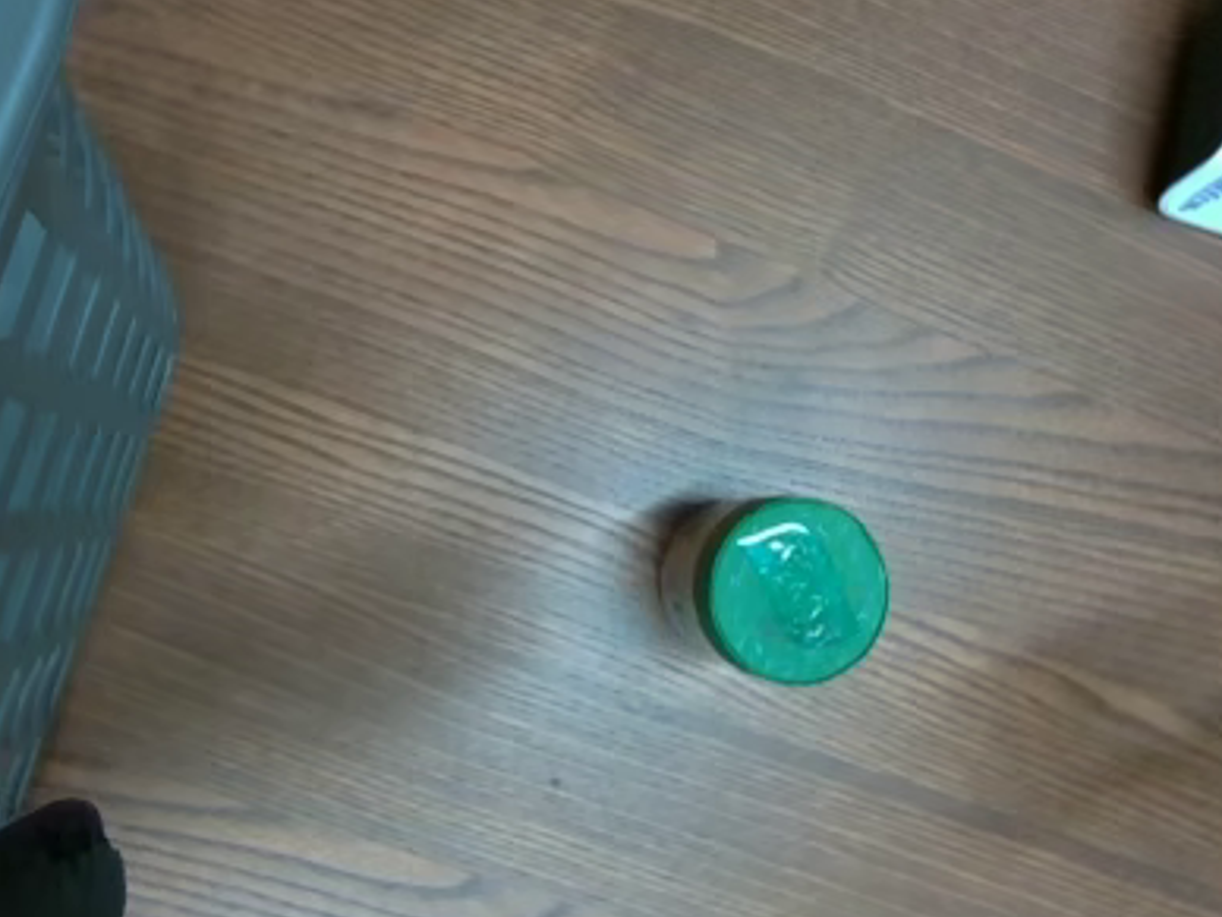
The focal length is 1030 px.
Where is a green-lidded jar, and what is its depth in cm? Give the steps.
Pixel: (773, 562)
Endpoints: (773, 499), (773, 679)
Apparent span = 679 - 499 = 180 px
Physical span ≈ 6.2 cm
Distance from the camera = focal length · physical span / apparent span = 1030 · 6.2 / 180 = 35.5 cm
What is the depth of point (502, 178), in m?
0.427
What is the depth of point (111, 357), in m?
0.283
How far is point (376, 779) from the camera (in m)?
0.412
